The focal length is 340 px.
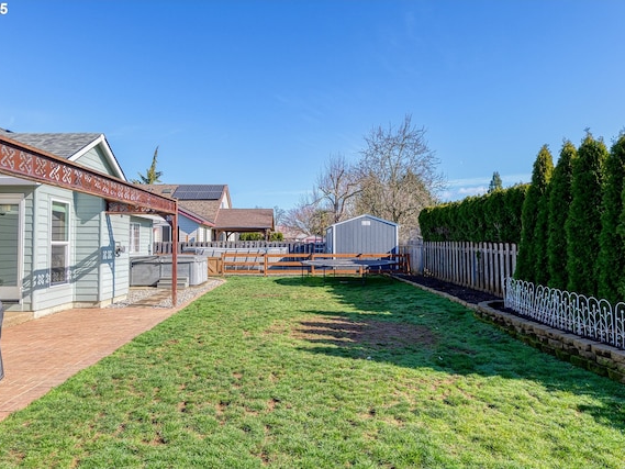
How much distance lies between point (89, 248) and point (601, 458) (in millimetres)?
9536

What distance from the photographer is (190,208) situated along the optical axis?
26.9m

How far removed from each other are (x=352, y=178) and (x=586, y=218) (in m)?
22.2

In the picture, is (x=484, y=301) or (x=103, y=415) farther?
(x=484, y=301)

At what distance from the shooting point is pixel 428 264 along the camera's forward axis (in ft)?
47.0

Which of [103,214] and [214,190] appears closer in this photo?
[103,214]

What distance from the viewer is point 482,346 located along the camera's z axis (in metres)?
5.10

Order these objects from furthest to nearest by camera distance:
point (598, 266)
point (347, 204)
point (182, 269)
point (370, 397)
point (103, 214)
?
point (347, 204) → point (182, 269) → point (103, 214) → point (598, 266) → point (370, 397)

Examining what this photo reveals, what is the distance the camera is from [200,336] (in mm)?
5674

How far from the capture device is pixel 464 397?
330 centimetres

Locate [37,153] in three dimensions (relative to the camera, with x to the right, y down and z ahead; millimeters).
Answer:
(-2858, -846, 3548)

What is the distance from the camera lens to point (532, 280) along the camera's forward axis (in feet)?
22.2

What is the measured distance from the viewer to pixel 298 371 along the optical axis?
3.98 m

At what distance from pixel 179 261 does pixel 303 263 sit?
4664mm

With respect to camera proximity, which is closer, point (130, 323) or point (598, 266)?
point (598, 266)

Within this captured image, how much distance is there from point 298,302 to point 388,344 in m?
4.04

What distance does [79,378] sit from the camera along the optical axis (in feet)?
12.5

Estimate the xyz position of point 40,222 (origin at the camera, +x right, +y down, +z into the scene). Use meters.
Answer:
(-5.57, -0.25, 6.98)

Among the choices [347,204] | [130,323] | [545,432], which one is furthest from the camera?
[347,204]

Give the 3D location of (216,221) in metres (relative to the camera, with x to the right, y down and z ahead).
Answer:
(-7.63, -1.06, 27.33)

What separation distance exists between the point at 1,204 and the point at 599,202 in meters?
10.8

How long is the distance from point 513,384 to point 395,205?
19.7 m

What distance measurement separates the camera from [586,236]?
537cm
